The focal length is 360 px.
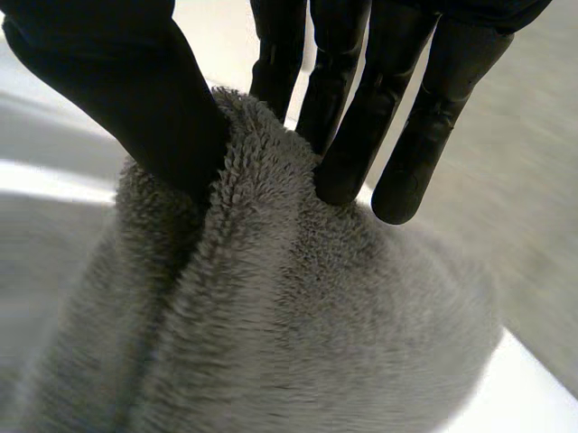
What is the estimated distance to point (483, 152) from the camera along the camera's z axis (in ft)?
2.026

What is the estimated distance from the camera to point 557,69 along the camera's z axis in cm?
55.3

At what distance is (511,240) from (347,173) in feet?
1.882

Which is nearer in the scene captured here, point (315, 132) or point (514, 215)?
point (315, 132)

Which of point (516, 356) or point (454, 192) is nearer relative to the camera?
point (516, 356)

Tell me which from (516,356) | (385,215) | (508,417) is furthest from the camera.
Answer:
(516,356)

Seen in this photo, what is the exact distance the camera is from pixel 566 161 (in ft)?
1.744

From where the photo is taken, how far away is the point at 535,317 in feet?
1.763

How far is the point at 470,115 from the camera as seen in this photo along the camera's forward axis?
25.23 inches

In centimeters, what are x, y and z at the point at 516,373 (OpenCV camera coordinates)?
(29.0, 20.2, 44.4)

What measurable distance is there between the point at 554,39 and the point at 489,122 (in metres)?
0.149

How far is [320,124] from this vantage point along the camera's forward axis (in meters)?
0.133

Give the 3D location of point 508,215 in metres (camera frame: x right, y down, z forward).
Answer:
(0.366, 0.003, 0.579)

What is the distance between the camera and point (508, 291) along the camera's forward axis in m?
0.567

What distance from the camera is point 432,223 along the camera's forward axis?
0.669m

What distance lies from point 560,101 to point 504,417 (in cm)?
47.4

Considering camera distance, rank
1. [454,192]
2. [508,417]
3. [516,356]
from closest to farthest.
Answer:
[508,417], [516,356], [454,192]

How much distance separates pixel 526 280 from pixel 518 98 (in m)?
0.300

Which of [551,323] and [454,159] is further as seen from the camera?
[454,159]

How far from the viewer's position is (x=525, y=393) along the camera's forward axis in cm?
41.3

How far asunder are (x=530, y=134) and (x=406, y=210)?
1.938 ft

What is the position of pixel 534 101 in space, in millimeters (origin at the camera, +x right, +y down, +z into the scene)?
(402, -182, 571)

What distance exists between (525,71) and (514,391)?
496 mm
